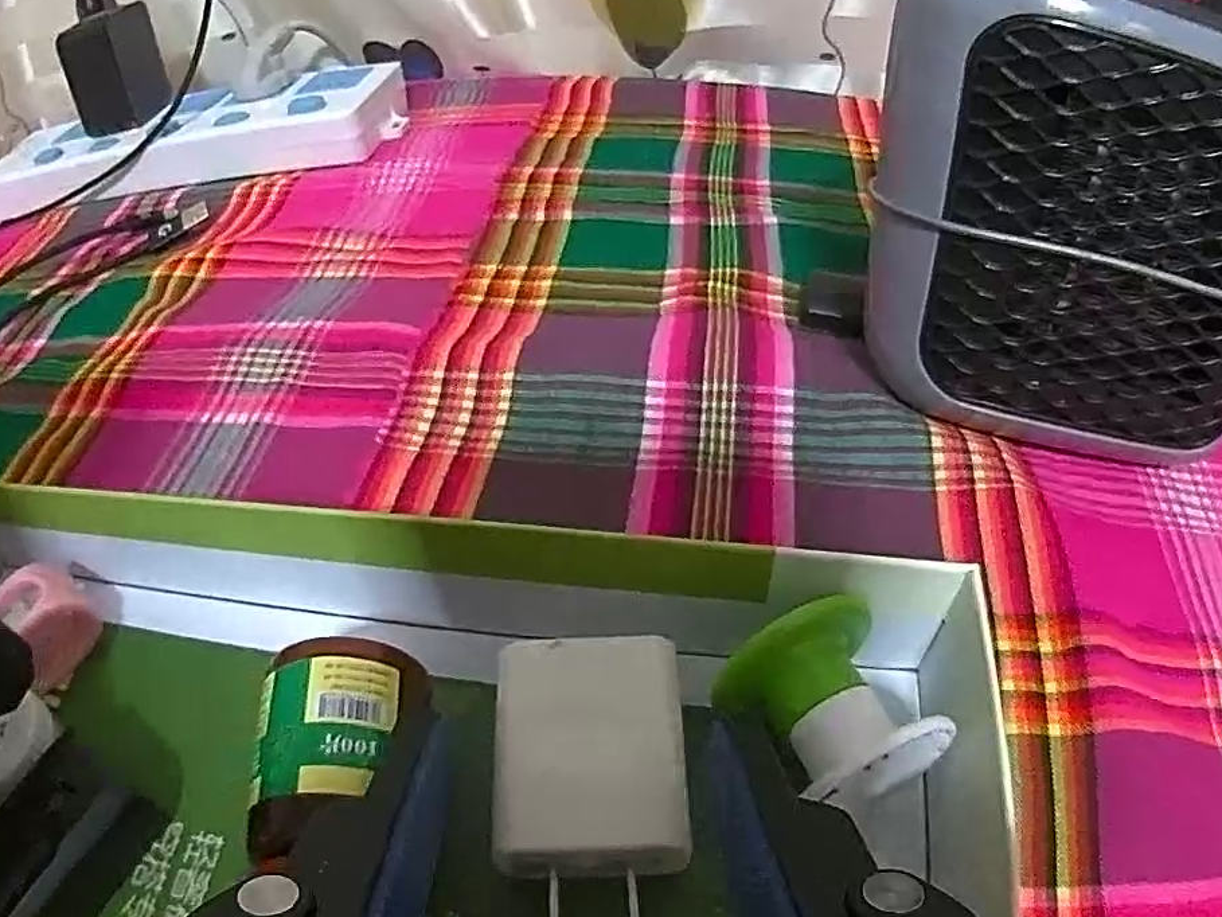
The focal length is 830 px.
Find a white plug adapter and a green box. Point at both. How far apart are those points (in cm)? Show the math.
White plug adapter: pixel (592, 757), depth: about 13.2 cm
Green box: pixel (363, 522), depth: about 15.1 cm
Offset in the image plane: about 5.7 cm
Depth offset = 15.1 - 13.2 = 1.9 cm
Total distance = sqrt(offset in the image plane^2 + depth offset^2) = sqrt(5.7^2 + 1.9^2) = 6.0 cm
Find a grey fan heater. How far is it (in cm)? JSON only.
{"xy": [1103, 192], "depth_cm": 13.9}
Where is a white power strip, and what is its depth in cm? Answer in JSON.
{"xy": [202, 145], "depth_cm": 33.2}
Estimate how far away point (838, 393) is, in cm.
21.1
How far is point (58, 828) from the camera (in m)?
0.12
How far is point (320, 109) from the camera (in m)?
0.33
